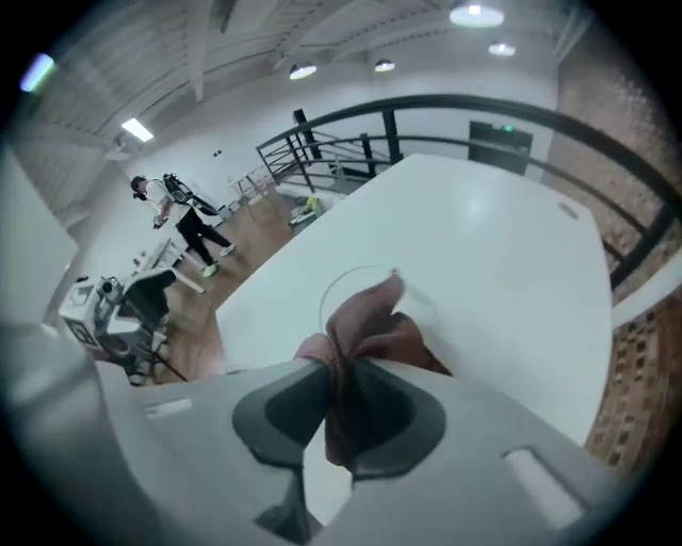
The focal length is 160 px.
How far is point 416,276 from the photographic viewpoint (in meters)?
0.215

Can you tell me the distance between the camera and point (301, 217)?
1.923 meters

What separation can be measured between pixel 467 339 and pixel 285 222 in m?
2.381

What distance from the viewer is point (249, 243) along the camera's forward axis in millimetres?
2157

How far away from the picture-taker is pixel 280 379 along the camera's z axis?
0.069m

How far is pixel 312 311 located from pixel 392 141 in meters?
1.080

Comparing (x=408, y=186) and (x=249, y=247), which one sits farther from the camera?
(x=249, y=247)

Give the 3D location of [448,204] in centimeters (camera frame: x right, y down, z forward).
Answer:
(21.7, -14.6, 28.4)

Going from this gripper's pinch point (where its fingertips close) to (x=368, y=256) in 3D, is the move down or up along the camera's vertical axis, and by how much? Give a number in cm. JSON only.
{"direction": "up", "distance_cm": 8.3}

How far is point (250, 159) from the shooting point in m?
3.131

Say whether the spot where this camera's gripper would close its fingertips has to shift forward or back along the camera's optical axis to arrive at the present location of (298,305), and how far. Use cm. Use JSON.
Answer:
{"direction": "forward", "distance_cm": 14.3}

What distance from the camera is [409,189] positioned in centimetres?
35.1

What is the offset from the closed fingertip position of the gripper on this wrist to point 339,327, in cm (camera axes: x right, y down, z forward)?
(0.4, -1.7, 0.0)

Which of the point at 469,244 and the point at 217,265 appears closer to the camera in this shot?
the point at 469,244

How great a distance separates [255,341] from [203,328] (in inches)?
80.27

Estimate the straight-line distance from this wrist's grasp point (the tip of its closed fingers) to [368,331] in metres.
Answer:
0.028

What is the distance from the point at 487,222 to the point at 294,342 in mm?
383

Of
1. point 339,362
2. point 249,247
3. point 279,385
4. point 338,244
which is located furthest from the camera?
point 249,247

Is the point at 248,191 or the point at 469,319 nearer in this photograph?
the point at 469,319

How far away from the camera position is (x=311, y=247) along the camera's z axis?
0.323 m

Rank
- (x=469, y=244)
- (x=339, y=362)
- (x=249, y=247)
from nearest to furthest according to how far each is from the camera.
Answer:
(x=339, y=362) → (x=469, y=244) → (x=249, y=247)

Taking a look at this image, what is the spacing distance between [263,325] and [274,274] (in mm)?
109

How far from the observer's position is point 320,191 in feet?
6.609

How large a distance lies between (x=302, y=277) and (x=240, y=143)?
4.601 meters

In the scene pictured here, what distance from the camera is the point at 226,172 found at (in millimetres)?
2960

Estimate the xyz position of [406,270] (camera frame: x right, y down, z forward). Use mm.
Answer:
(92, -6, 226)

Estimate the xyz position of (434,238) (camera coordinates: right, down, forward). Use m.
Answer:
(0.152, -0.061, 0.244)
